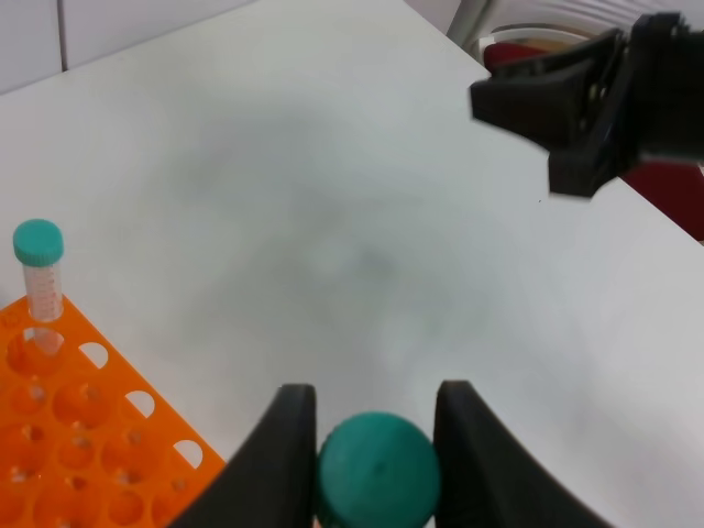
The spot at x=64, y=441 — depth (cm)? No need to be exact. 31 centimeters
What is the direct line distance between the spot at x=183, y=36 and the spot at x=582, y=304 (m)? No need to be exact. 0.39 meters
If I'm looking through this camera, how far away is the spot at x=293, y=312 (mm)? 444 millimeters
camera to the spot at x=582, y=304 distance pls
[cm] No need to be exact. 53 centimeters
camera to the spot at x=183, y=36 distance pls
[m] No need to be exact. 0.56 meters
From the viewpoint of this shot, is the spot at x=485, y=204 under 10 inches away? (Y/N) N
